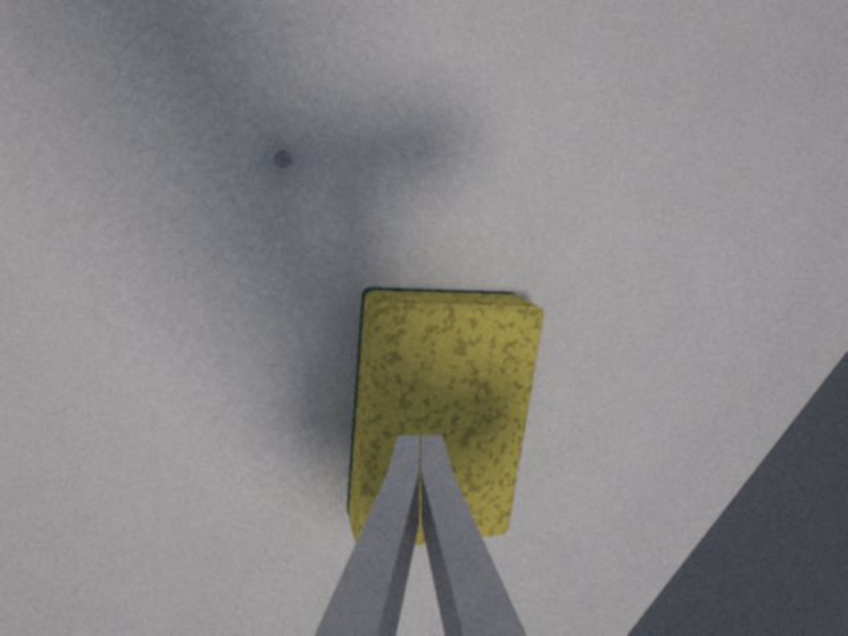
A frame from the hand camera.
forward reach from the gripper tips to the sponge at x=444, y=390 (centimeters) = 5.6
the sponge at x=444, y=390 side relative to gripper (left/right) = right
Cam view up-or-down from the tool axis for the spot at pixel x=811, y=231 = up
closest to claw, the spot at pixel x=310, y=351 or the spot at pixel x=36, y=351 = spot at pixel x=310, y=351
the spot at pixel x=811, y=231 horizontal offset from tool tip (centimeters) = right by 22.0
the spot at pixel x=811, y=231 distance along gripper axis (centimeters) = 15.4
